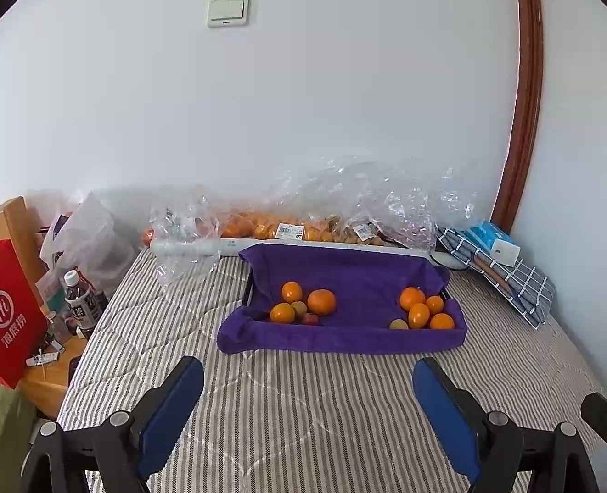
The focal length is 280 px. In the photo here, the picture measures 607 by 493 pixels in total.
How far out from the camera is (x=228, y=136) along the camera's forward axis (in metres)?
0.581

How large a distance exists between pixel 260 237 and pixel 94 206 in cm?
38.4

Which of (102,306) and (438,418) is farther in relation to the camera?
(102,306)

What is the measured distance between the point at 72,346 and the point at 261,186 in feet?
1.987

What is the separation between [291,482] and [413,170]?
0.596 meters

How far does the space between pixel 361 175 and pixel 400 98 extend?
218mm

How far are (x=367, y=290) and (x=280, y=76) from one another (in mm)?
480

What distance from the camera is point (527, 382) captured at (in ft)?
0.961

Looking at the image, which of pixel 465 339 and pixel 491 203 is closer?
pixel 465 339

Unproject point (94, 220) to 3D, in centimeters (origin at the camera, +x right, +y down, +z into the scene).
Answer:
(-45.2, -7.2, 48.9)

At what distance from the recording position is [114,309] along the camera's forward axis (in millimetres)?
380

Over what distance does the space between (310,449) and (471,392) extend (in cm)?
23.0

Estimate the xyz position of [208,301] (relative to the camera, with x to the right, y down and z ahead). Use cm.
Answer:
(-15.0, 8.4, 42.3)

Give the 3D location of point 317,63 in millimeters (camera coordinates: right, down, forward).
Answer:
(27, -404, 526)

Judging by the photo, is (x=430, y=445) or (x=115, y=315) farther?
(x=115, y=315)

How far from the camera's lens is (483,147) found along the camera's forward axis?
640 millimetres

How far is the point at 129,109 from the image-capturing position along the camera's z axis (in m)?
0.512

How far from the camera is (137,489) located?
0.038m

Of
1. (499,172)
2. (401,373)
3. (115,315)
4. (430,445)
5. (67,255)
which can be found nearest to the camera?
(430,445)

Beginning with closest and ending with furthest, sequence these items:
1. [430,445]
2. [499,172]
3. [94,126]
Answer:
[430,445] < [94,126] < [499,172]

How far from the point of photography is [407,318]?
1.327 feet

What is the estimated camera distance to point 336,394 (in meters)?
0.295

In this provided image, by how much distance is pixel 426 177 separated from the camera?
54.1 centimetres
